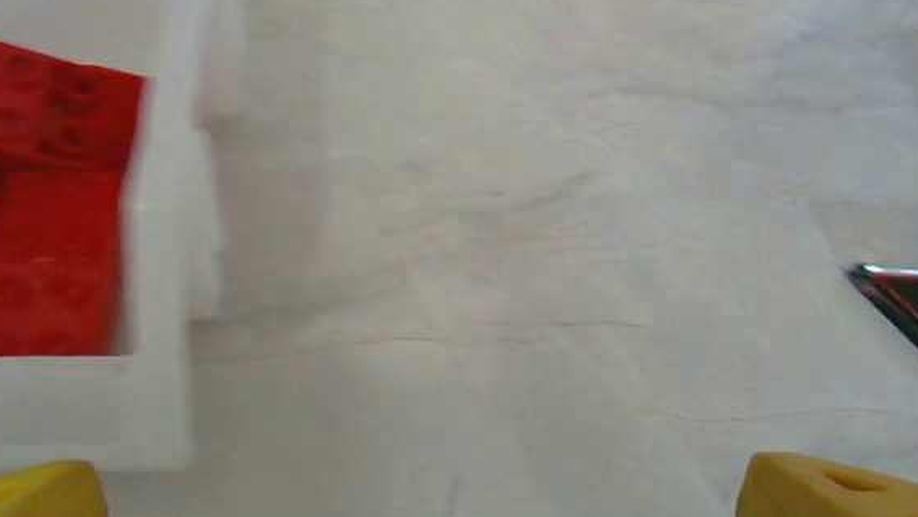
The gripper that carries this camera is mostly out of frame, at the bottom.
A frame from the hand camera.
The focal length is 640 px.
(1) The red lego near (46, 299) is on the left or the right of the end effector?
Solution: Left.
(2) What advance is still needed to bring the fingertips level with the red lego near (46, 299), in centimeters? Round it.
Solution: 8 cm.
